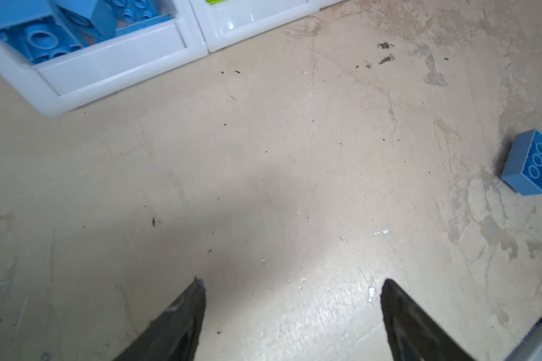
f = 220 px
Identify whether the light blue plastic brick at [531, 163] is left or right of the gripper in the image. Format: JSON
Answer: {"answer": "right"}
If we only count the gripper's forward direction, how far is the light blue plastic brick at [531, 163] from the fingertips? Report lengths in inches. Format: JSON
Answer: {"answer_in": 5.6}
